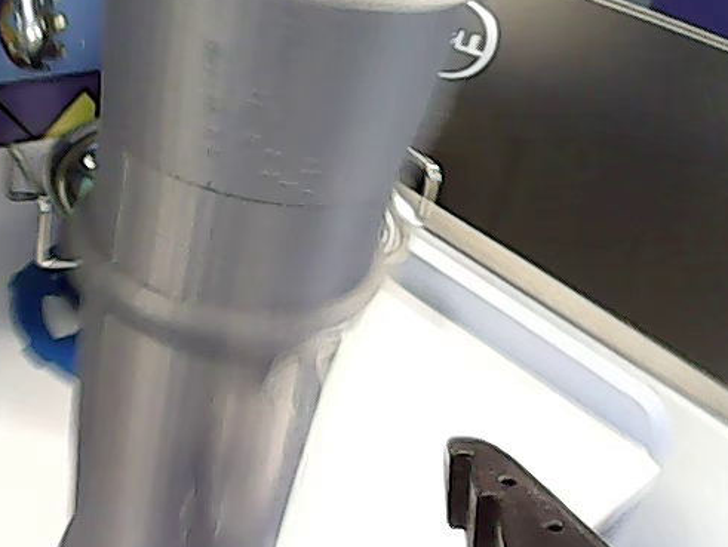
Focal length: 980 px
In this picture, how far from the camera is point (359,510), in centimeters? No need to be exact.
Approximately 26cm.
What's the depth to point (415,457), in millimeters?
Somewhere near 283mm.
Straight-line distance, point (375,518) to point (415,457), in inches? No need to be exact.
It's about 1in.
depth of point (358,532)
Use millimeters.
Maybe 254mm.
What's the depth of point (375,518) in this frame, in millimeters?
Its depth is about 260mm.
